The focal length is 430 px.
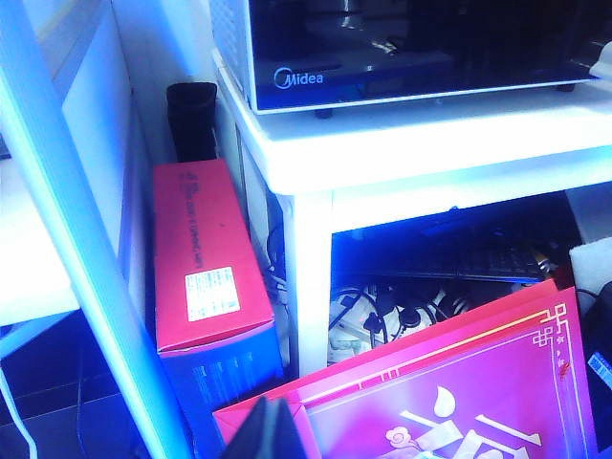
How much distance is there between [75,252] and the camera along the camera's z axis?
0.969 ft

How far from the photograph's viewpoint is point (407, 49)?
395mm

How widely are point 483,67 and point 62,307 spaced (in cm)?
42.7

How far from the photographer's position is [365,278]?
74.0 centimetres

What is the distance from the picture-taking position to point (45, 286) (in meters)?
0.320

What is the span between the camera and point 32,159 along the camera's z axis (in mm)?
256

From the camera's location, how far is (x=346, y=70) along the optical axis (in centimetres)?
38.8

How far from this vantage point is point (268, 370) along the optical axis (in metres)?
0.452

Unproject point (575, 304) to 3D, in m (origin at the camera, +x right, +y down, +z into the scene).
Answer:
(0.287, 0.082, 0.480)

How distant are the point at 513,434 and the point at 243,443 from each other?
53.2 cm

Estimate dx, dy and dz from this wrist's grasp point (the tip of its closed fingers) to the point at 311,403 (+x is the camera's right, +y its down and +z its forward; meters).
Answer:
(0.006, 0.137, 0.345)

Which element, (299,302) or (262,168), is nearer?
(262,168)

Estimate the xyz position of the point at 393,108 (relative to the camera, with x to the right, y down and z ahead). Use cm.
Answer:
(8.4, -12.9, 45.9)

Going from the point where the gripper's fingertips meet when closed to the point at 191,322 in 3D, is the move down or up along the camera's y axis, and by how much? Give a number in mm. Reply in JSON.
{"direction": "down", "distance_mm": 51}

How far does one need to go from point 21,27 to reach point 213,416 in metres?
0.366

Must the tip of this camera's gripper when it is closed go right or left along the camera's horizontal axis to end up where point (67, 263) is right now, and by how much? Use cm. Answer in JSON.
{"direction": "left", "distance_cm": 15.9}

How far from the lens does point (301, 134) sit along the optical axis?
1.332 ft

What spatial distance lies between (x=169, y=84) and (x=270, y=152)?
60.9cm

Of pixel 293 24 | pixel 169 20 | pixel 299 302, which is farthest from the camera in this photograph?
pixel 169 20

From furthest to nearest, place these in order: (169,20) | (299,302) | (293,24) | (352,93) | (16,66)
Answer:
(169,20), (299,302), (352,93), (293,24), (16,66)

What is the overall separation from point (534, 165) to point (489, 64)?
0.112m

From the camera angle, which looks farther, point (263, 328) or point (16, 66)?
point (263, 328)

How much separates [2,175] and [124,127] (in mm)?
299

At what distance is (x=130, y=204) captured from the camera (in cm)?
50.5

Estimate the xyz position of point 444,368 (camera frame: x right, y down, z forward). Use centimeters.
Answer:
(13.6, 14.5, 45.6)

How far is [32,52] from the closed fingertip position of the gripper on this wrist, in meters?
0.264
